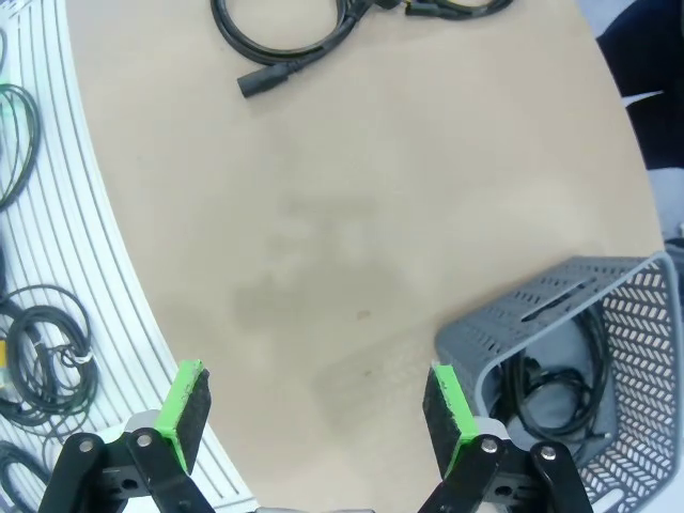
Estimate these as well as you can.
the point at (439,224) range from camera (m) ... 0.362
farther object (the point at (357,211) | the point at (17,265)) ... point at (17,265)
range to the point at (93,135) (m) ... 0.327
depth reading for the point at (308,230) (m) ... 0.353
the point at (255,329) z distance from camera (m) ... 0.357
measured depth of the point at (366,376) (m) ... 0.370
